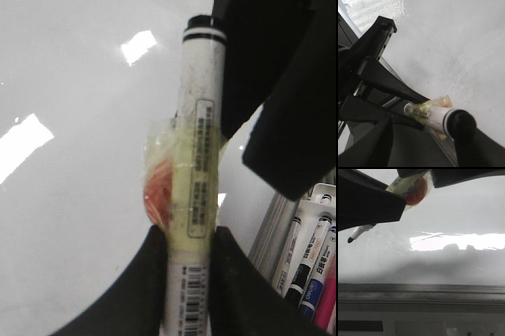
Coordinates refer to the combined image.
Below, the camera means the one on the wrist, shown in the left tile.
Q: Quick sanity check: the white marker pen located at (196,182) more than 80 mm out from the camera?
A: yes
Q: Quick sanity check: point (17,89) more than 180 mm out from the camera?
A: yes
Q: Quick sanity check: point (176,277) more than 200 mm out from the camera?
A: no
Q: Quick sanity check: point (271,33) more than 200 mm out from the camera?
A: no
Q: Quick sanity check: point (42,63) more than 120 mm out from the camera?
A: yes
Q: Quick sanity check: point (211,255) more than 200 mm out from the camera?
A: no
